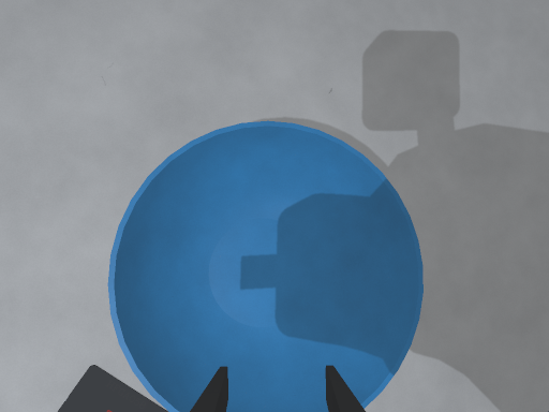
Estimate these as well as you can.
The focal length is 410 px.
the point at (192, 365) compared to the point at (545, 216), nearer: the point at (192, 365)
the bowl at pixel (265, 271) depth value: 28 centimetres
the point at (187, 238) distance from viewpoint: 26 centimetres
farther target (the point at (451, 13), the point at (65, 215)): the point at (451, 13)
